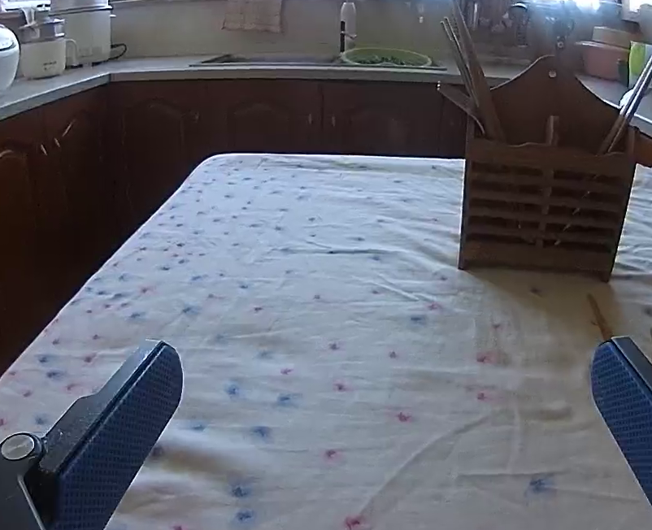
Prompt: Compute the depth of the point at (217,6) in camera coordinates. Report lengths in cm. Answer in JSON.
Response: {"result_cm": 184.5}

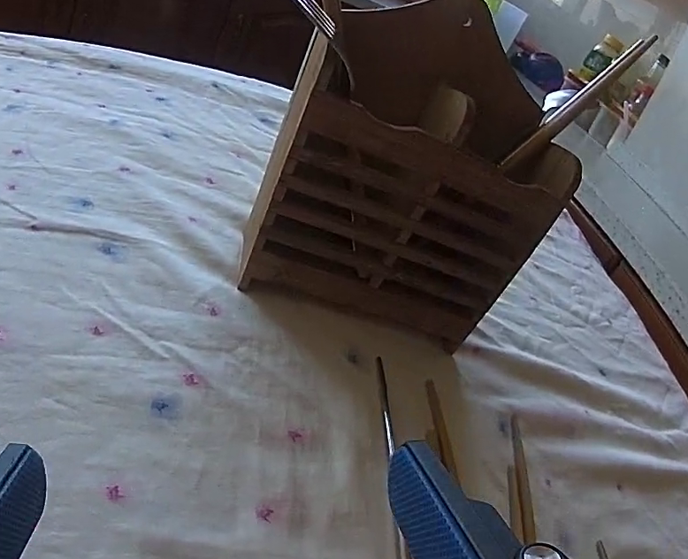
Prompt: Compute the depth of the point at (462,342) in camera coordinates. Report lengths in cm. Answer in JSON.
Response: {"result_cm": 35.2}

